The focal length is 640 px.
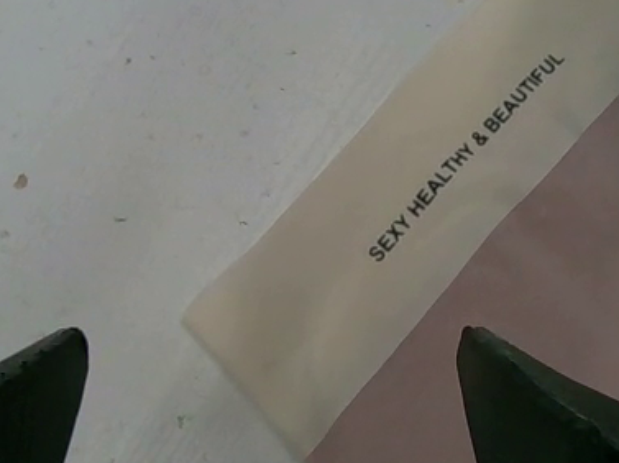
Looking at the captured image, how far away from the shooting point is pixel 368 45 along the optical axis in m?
0.291

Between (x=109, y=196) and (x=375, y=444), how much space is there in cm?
15.4

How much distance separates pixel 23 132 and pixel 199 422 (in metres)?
0.148

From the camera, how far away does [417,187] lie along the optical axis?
0.916ft

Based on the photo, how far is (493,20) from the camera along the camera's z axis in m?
0.293

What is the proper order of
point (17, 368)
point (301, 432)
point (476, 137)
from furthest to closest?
1. point (476, 137)
2. point (301, 432)
3. point (17, 368)

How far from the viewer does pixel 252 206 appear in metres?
0.277

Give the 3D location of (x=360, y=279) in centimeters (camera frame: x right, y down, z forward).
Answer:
(2.2, 2.1, 27.2)

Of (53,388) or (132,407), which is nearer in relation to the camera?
(53,388)

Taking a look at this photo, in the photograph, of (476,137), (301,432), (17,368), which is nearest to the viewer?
(17,368)

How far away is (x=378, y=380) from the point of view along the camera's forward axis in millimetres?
265

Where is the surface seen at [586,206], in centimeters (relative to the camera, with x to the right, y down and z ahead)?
(12.1, -1.1, 27.9)

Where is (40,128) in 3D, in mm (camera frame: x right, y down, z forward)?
(-119, -45, 282)

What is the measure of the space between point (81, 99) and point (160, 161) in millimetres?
46

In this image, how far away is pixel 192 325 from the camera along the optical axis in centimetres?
26.8

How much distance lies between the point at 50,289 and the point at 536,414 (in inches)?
8.77

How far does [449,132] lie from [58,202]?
0.570 feet

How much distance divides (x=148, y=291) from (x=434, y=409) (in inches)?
5.07

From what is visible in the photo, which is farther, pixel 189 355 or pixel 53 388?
pixel 189 355

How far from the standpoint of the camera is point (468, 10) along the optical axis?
0.294 m

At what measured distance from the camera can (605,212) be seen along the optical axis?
27.8cm

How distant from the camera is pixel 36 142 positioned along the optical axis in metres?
0.281

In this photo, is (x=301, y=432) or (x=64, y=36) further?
(x=64, y=36)
